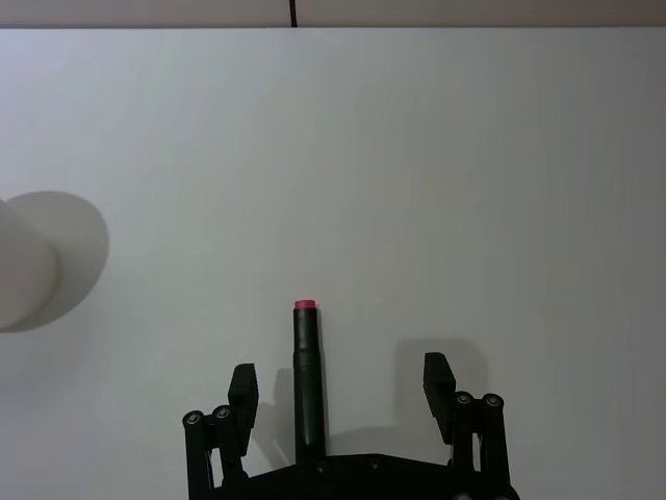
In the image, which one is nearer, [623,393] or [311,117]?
[623,393]

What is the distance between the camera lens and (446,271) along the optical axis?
0.269 metres

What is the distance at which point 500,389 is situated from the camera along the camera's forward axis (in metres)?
0.244

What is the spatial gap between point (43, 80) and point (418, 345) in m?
0.349

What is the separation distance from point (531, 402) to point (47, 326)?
0.968 feet

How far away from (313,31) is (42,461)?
34.7 cm

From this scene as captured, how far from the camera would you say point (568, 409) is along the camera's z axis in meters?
0.240

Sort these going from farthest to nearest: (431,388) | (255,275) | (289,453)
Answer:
(255,275)
(289,453)
(431,388)

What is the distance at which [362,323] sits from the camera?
255 mm

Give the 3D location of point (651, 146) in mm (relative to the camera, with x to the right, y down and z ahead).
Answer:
(245, -79, 309)

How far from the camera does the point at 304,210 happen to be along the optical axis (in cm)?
28.1

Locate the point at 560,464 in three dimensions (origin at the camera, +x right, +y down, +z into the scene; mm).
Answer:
(130, 121, 229)

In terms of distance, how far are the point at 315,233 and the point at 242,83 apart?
0.464 feet

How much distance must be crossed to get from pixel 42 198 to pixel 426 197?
266 mm

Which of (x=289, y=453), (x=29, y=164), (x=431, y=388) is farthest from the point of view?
(x=29, y=164)

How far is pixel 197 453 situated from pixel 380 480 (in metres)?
0.066

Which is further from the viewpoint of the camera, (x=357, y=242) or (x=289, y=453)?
(x=357, y=242)

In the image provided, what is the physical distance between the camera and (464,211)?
0.285 meters

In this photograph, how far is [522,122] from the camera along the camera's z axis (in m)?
0.313

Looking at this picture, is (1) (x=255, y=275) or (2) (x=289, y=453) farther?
(1) (x=255, y=275)

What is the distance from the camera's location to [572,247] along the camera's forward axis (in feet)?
0.911

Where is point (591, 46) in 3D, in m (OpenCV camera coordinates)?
(0.218, -0.170, 0.339)

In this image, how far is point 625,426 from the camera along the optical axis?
237 mm
